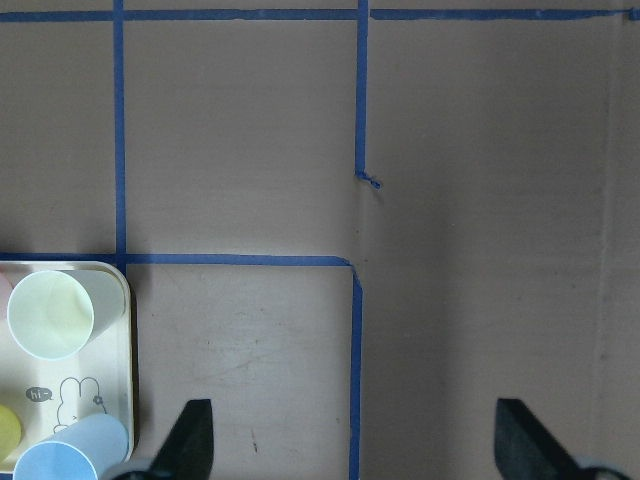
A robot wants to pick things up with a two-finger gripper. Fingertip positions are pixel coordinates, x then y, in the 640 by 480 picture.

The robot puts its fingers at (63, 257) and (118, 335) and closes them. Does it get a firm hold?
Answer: Yes

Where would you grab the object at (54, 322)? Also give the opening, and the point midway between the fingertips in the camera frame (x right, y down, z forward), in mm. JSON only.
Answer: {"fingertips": [[51, 262], [86, 354]], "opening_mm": 90, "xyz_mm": [-232, 61, 425]}

